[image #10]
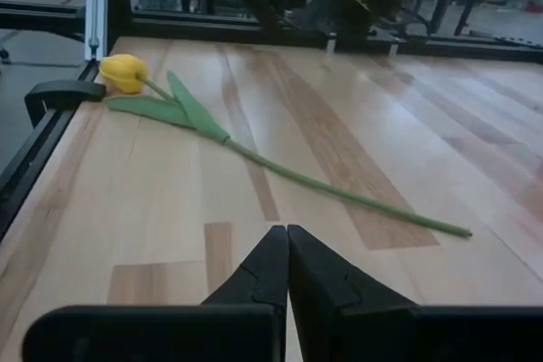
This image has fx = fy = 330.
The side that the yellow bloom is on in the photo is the left.
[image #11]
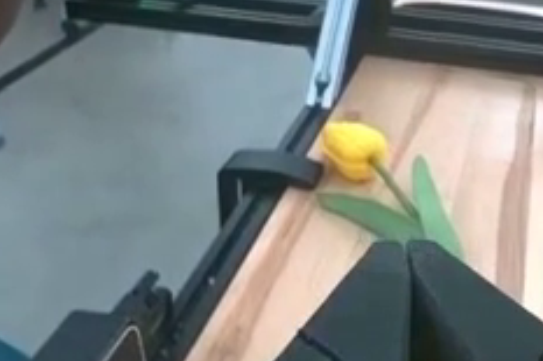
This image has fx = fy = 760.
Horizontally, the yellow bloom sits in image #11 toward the right.
